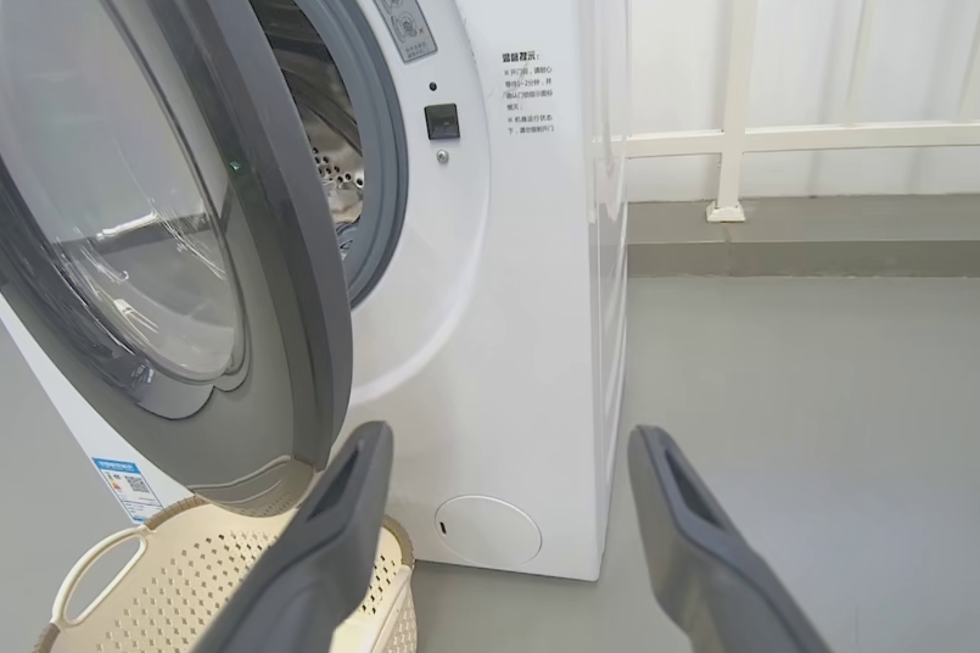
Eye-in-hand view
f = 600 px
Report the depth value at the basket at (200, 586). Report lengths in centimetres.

59.2

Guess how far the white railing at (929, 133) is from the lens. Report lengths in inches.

39.9

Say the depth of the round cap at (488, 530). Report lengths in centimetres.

55.7

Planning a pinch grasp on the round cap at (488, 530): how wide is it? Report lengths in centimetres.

10.0

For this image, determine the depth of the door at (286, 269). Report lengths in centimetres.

24.1

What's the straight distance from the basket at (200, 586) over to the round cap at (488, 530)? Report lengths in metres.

0.300

